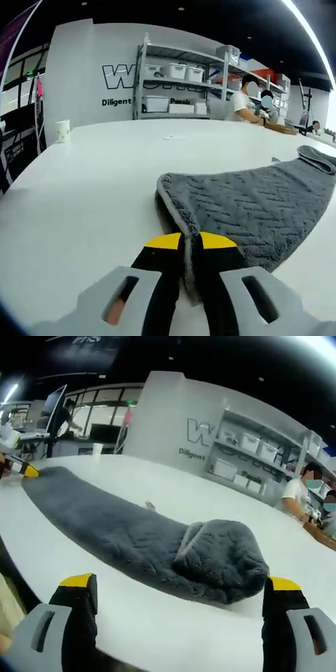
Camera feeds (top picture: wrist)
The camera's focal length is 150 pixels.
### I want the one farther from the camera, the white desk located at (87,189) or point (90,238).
The white desk located at (87,189) is further.

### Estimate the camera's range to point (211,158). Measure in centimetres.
It's roughly 34.5 cm from the lens.

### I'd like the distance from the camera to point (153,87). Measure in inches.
I'd say 97.3 in.

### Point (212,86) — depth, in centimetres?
Somewhere near 222.4 cm.

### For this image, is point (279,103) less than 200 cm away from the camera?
no

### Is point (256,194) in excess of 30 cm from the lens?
no

